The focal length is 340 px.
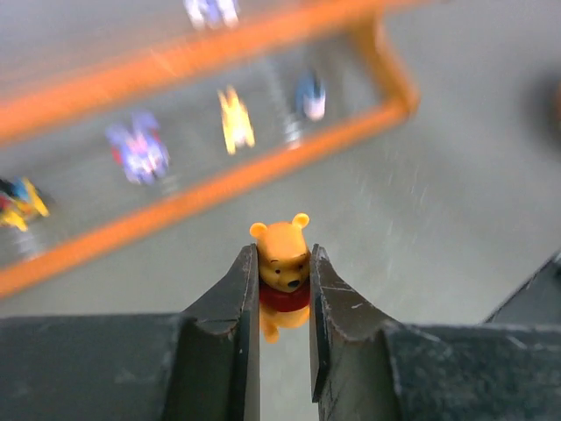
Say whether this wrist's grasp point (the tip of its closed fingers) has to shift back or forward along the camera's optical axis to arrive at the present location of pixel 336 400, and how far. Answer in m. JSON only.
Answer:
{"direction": "back", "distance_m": 0.079}

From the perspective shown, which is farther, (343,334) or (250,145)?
(250,145)

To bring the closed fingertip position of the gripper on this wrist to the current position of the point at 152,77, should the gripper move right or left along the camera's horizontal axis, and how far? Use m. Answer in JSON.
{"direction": "left", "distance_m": 0.077}

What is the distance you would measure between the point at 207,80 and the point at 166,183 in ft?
0.415

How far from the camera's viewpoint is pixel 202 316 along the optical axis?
7.7 cm

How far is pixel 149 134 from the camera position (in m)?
0.281

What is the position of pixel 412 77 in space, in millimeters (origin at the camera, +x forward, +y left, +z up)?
(418, -157, 164)

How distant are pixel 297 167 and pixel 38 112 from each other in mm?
236

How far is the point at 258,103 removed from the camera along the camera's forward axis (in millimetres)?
374

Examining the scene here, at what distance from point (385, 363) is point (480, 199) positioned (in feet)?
1.334

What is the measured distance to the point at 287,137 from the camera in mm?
369

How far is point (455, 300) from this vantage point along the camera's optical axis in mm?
356

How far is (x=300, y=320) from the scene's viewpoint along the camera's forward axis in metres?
0.140

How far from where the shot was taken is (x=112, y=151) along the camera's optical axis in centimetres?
33.6

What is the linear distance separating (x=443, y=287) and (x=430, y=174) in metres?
0.125

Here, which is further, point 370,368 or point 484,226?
point 484,226

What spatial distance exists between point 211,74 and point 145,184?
14.4cm

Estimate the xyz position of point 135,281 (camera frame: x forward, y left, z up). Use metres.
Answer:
(0.317, 0.139, -0.065)

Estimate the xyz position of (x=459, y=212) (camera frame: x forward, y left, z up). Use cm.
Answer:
(38.2, -19.6, -0.2)

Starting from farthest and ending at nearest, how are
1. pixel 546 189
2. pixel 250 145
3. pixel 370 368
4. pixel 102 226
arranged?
pixel 546 189 > pixel 250 145 > pixel 102 226 > pixel 370 368

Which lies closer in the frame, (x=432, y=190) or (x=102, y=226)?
(x=102, y=226)

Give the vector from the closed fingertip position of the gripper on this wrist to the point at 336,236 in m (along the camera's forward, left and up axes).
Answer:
(0.206, -0.052, -0.007)

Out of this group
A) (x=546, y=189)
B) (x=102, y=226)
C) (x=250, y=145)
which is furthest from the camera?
(x=546, y=189)

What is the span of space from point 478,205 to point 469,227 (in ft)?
0.098

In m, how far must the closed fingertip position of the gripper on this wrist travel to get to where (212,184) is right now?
0.195

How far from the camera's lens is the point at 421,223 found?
372 mm

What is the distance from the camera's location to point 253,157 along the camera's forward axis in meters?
0.357
